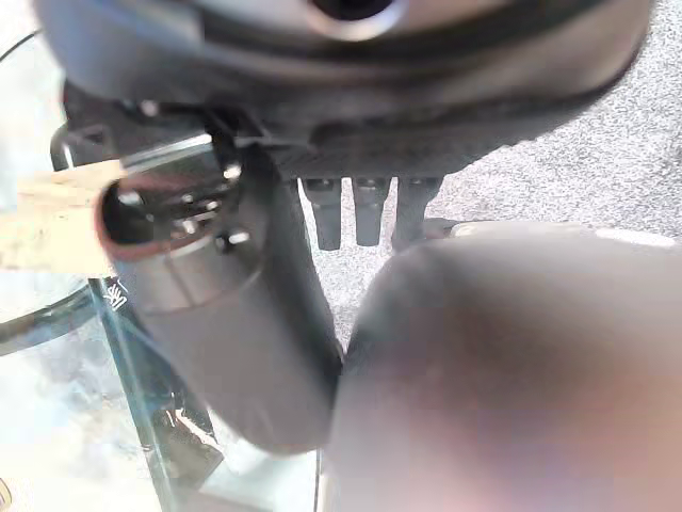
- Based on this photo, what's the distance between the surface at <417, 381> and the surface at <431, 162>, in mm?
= 53
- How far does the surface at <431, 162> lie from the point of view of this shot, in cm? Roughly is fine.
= 7
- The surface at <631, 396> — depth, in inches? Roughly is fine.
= 3
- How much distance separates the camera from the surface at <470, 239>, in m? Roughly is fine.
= 0.12
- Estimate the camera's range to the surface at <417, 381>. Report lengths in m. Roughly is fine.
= 0.08
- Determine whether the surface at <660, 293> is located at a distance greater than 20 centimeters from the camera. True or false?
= False.
